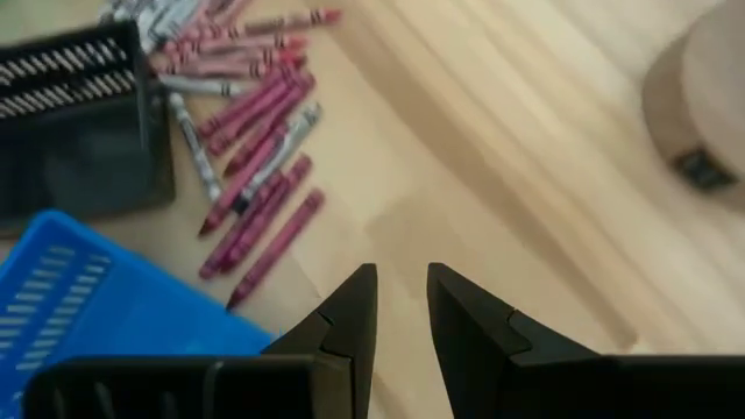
- Is the pixel column number of the grey crayon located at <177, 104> lower than that of the image's centre column?
- yes
- Does the grey crayon come before or after the image centre in a left-to-right scan?
- before
- Would the centre of the photo get closer to the black basket located at <86, 164> if the black basket located at <86, 164> were nudged slightly rightward?
- yes
